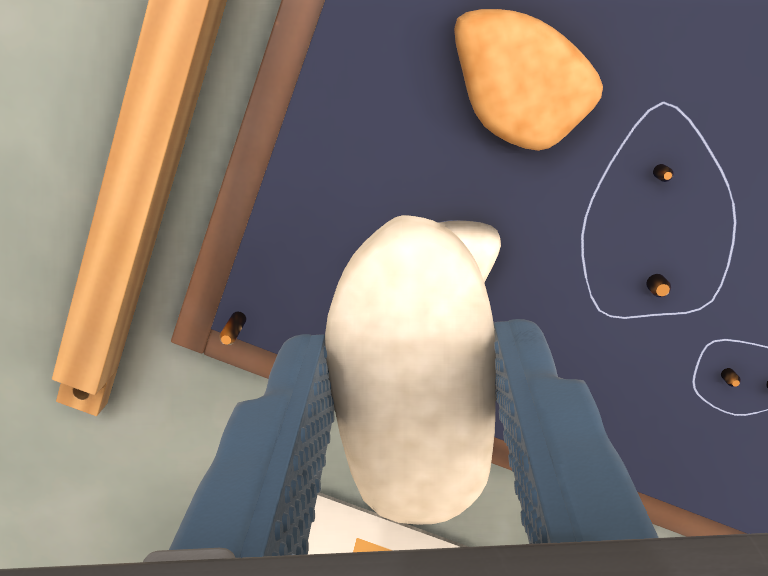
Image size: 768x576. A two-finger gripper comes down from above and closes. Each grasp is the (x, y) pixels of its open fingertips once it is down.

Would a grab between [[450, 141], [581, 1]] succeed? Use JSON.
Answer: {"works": true}

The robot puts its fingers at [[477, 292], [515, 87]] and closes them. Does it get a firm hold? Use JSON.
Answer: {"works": false, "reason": "finger_hits_object"}

